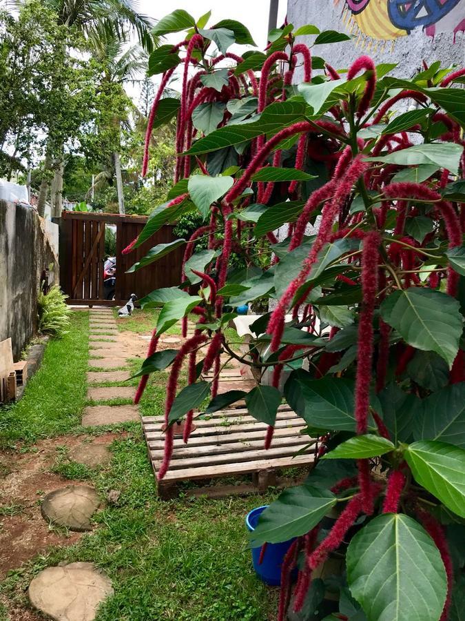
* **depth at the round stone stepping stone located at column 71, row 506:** 3.9 metres
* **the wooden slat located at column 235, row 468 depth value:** 4.1 metres
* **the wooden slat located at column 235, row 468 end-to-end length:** 0.9 metres
